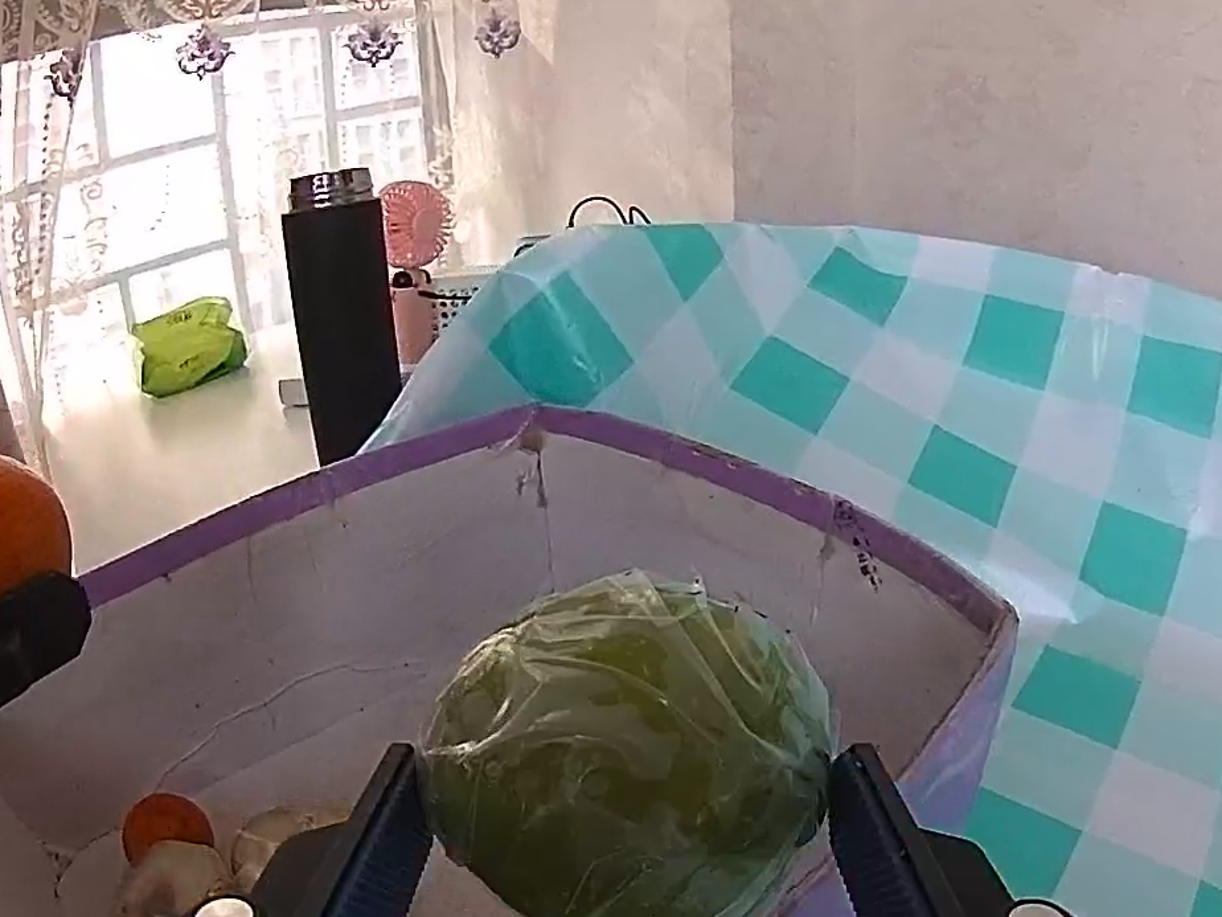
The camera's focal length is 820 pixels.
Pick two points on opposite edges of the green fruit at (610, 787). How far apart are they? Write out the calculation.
Real span ≈ 5.1 cm
Opposite edges: (523, 915), (734, 606)
Span in pixels = sqrt((734 - 523)^2 + (915 - 606)^2) = 374 px
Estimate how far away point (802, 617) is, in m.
0.307
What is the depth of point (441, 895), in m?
0.280
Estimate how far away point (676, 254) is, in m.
0.422
